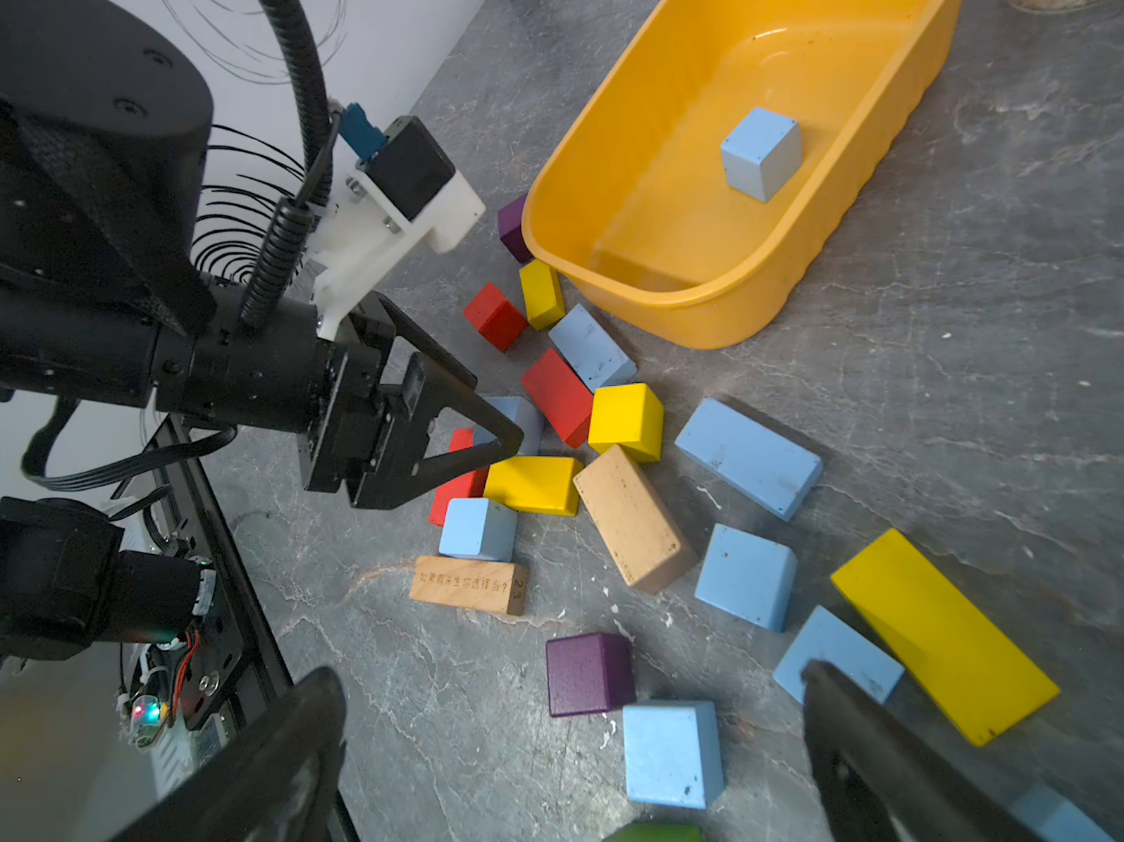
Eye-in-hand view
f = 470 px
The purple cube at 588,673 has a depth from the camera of 0.200 m.
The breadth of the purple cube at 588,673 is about 0.038 m.
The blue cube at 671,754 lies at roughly 0.175 m from the camera.
